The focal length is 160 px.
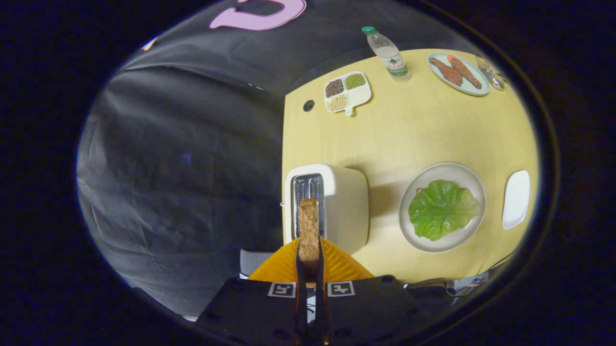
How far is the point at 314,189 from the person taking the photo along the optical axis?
282mm

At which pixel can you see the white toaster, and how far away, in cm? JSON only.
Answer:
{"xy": [336, 202], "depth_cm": 25.2}

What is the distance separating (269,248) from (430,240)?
2.892 ft

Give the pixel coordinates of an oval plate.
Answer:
[473,92]

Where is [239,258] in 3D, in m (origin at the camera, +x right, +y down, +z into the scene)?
(-0.422, 0.532, 0.740)

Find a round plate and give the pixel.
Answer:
(462, 173)

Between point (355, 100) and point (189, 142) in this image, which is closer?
point (355, 100)

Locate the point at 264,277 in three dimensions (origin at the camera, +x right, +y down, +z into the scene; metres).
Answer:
(-0.029, 0.070, 0.077)

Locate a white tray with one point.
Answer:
(516, 198)

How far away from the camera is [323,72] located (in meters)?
0.566

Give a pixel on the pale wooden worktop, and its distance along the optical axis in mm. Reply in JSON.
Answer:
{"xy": [408, 139], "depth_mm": 313}

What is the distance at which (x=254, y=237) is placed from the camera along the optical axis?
797 mm

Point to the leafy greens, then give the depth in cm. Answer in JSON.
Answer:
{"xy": [442, 209], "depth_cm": 23.5}

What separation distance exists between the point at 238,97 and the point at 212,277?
45.17 inches

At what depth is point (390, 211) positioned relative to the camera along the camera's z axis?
0.337 meters

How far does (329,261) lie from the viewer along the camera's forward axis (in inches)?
3.88

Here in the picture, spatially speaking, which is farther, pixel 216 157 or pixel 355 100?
pixel 216 157

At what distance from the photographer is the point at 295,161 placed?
568 millimetres

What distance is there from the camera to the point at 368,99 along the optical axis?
0.369 metres

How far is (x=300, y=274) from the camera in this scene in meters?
0.082

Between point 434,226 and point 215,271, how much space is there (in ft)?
3.417

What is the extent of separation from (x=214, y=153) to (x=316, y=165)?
0.559 metres

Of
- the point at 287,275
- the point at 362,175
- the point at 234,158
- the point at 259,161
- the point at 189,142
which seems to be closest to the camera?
the point at 287,275
